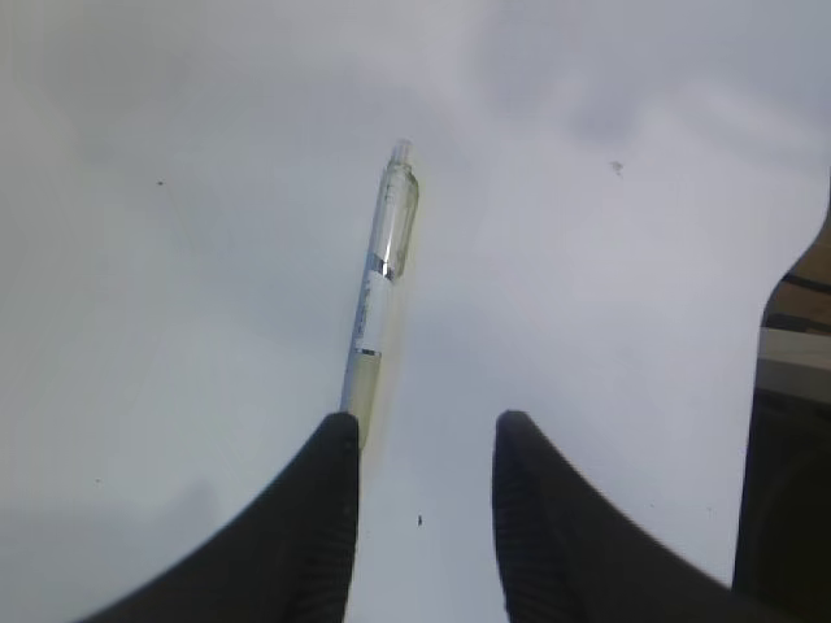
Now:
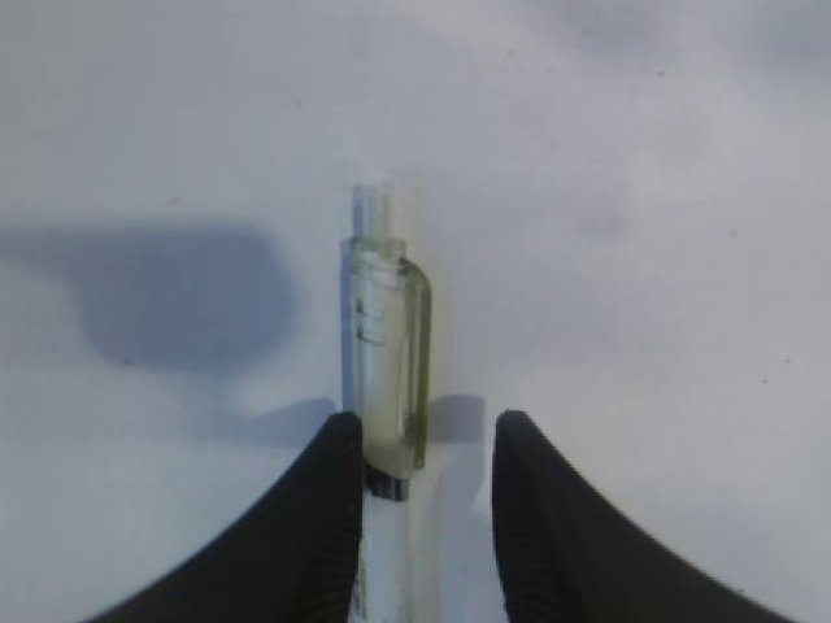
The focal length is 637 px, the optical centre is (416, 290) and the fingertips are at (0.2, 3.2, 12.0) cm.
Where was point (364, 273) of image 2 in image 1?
[393, 173]
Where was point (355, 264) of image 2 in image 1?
[390, 170]
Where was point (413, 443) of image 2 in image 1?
[399, 262]
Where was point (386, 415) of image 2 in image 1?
[392, 235]
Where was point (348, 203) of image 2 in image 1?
[390, 145]
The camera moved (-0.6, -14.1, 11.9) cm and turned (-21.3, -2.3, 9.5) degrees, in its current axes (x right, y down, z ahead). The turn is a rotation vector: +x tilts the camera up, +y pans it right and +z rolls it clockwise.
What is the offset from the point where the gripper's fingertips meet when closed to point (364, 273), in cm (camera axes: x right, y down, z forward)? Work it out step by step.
In image 1: (393, 173)
Lens distortion: small
With the camera's turn undone = (393, 173) rotated by (21.3, 2.3, -9.5) degrees = (373, -97)
Parallax in y = -97 - 273 = -370 px
Pixels from centre = -97 - 290 = -387 px
Depth = (focal length * move down - pixels from centre * move ahead) / parallax = (637 * (-14.1) - (-387) * 11.9) / (-370) = (-8981.7 - (-4605.3)) / (-370) = -4376.4 / (-370) = 11.8 cm
Right of the camera = (x - centre x) * depth / focal length = (364 - 416) * 11.8 / 637 = -1.0 cm
Down from the camera = (y - centre y) * depth / focal length = (273 - 290) * 11.8 / 637 = -0.3 cm
From the fingertips = (right, down, depth) - fingertips = (-1.0, -0.3, 11.8) - (0.2, 3.2, 12.0) = (-1.2, -3.5, -0.2) cm
Between the fingers? no
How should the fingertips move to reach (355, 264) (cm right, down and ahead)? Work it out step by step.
In image 1: (390, 170)
Lens distortion: small
With the camera's turn undone = (390, 170) rotated by (21.3, 2.3, -9.5) degrees = (369, -101)
Parallax in y = -101 - 264 = -365 px
Pixels from centre = -101 - 290 = -391 px
Depth = (focal length * move down - pixels from centre * move ahead) / parallax = (637 * (-14.1) - (-391) * 11.9) / (-365) = (-8981.7 - (-4652.9)) / (-365) = -4328.8 / (-365) = 11.9 cm
Right of the camera = (x - centre x) * depth / focal length = (355 - 416) * 11.9 / 637 = -1.1 cm
Down from the camera = (y - centre y) * depth / focal length = (264 - 290) * 11.9 / 637 = -0.5 cm
From the fingertips = (right, down, depth) - fingertips = (-1.1, -0.5, 11.9) - (0.2, 3.2, 12.0) = (-1.3, -3.7, -0.1) cm
Between the fingers? no
